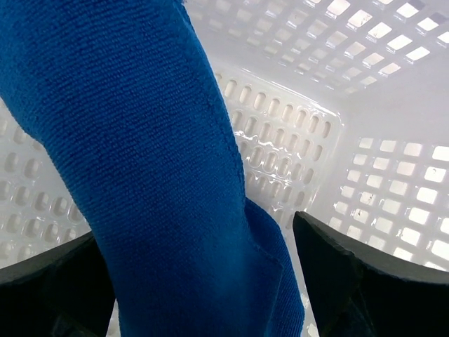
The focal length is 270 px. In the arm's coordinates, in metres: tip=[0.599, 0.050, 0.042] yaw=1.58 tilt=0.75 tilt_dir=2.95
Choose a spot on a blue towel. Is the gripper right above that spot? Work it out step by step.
Blue towel: at (141, 161)
Where the gripper would land: (213, 215)
Error right in the picture ≈ -0.030 m
Error up in the picture ≈ 0.034 m
Picture right, in the arm's axes = (cos(yaw), sin(yaw)) = (cos(1.58), sin(1.58)) = (-0.009, 1.000)
Picture up, in the arm's axes = (-sin(yaw), cos(yaw)) = (-1.000, -0.009)
Move = error right * picture right + error up * picture up = -0.030 * (-0.009, 1.000) + 0.034 * (-1.000, -0.009) = (-0.034, -0.030) m
New position = tip + move = (0.599, 0.050) + (-0.034, -0.030) = (0.565, 0.020) m
Distance to move = sqrt((-0.034)^2 + (-0.030)^2) = 0.045 m
Lined up (within 0.02 m)? 0.045 >= 0.02, so no
